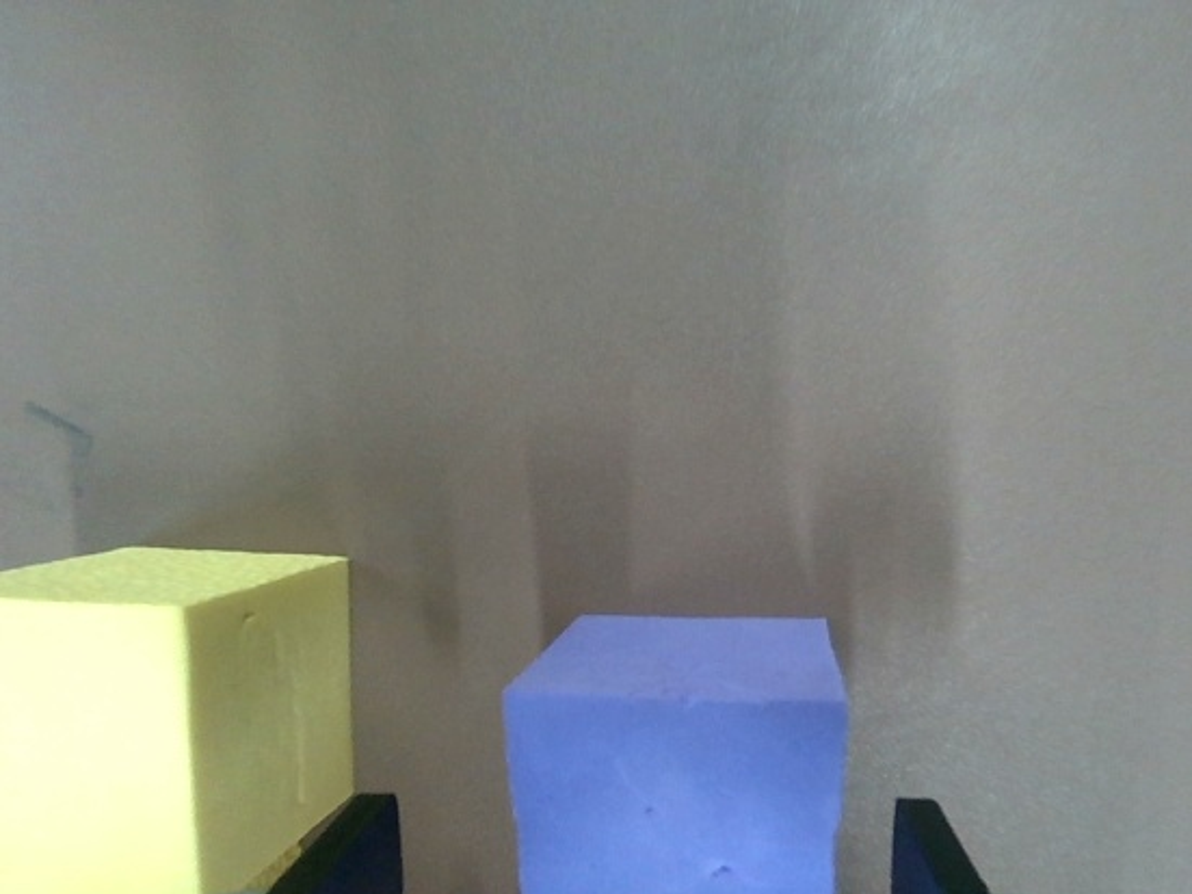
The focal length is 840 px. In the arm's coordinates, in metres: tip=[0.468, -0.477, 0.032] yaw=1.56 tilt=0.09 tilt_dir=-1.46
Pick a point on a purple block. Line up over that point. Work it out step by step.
Purple block: pixel (676, 812)
Going straight down, the gripper lands at: (646, 845)
Gap right in the picture ~ 0.010 m
Gap up in the picture ~ 0.017 m
Picture right, in the arm's axes = (cos(yaw), sin(yaw)) = (cos(1.56), sin(1.56)) = (0.011, 1.000)
Picture up, in the arm's axes = (-sin(yaw), cos(yaw)) = (-1.000, 0.011)
Move = gap right * picture right + gap up * picture up = 0.010 * (0.011, 1.000) + 0.017 * (-1.000, 0.011) = (-0.017, 0.010) m
New position = tip + move = (0.468, -0.477) + (-0.017, 0.010) = (0.451, -0.467) m
Distance to move = sqrt((-0.017)**2 + 0.010**2) = 0.01972 m
Lined up to begin with (within 0.02 m)? 0.01972 < 0.02, so yes
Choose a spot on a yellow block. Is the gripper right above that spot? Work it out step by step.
Yellow block: pixel (169, 726)
Going straight down, the gripper lands at: (646, 845)
Gap right in the picture ~ -0.085 m
Gap up in the picture ~ 0.028 m
Picture right, in the arm's axes = (cos(yaw), sin(yaw)) = (cos(1.56), sin(1.56)) = (0.011, 1.000)
Picture up, in the arm's axes = (-sin(yaw), cos(yaw)) = (-1.000, 0.011)
Move = gap right * picture right + gap up * picture up = -0.085 * (0.011, 1.000) + 0.028 * (-1.000, 0.011) = (-0.029, -0.085) m
New position = tip + move = (0.468, -0.477) + (-0.029, -0.085) = (0.439, -0.562) m
Distance to move = sqrt((-0.029)**2 + (-0.085)**2) = 0.090 m
Lined up (within 0.02 m)? 0.090 >= 0.02, so no
